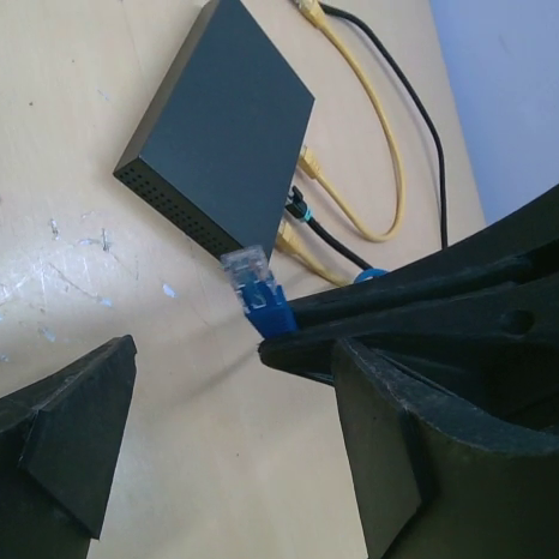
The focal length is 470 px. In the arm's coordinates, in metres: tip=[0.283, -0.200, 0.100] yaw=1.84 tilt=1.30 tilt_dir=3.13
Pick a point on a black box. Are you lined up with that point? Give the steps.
Black box: pixel (212, 152)
Where the gripper would land if it went straight down: (91, 374)
Error right in the picture ≈ 0.044 m
Error up in the picture ≈ 0.124 m
Picture right, in the arm's axes = (cos(yaw), sin(yaw)) = (cos(1.84), sin(1.84)) = (-0.266, 0.964)
Picture up, in the arm's axes = (-sin(yaw), cos(yaw)) = (-0.964, -0.266)
Move = error right · picture right + error up · picture up = 0.044 · (-0.266, 0.964) + 0.124 · (-0.964, -0.266) = (-0.131, 0.009) m
Target = tip + move = (0.283, -0.200) + (-0.131, 0.009) = (0.152, -0.191) m
Distance to move = √((-0.131)² + 0.009²) = 0.131 m
Lined up (within 0.02 m)? 0.131 ≥ 0.02, so no
